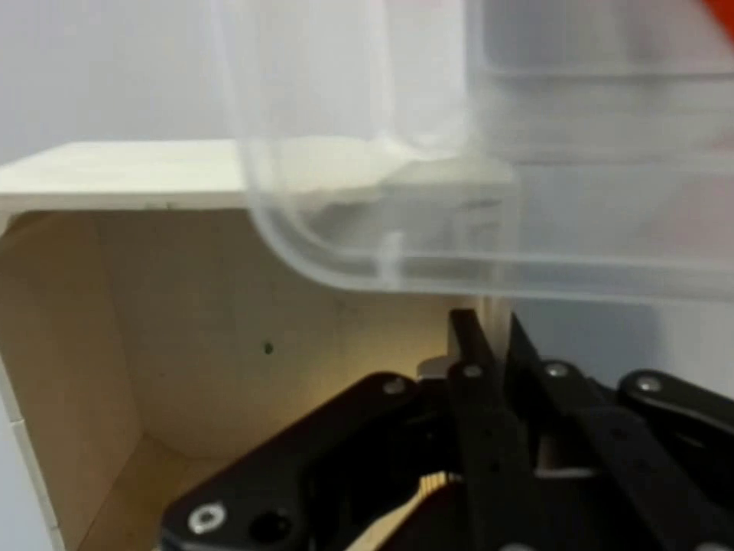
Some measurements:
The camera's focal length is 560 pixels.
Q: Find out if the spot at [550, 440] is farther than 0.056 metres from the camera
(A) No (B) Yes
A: B
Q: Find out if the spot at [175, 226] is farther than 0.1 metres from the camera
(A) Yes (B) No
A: A
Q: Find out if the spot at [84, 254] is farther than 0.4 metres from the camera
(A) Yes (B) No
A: B
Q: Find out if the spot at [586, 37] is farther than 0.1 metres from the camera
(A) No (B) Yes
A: B
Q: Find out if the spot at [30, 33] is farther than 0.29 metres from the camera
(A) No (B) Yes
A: A
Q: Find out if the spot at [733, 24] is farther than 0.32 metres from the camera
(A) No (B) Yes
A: A
